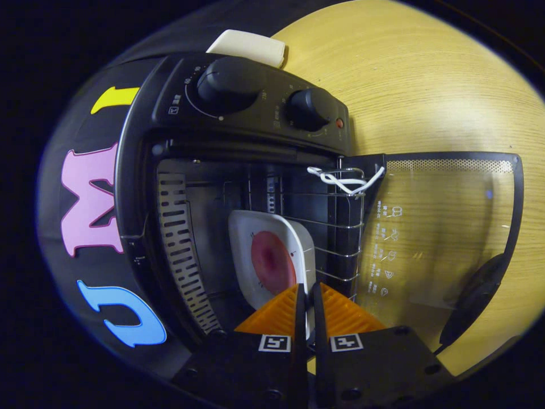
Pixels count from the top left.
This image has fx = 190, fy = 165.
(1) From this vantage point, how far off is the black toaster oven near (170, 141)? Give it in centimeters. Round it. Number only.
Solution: 8
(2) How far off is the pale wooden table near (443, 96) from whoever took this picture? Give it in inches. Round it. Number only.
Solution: 3
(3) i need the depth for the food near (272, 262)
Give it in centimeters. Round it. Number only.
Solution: 18
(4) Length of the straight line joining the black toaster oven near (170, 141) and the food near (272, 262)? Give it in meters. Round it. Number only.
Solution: 0.15
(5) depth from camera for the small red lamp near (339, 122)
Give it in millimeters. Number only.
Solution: 140
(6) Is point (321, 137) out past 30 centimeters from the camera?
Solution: no
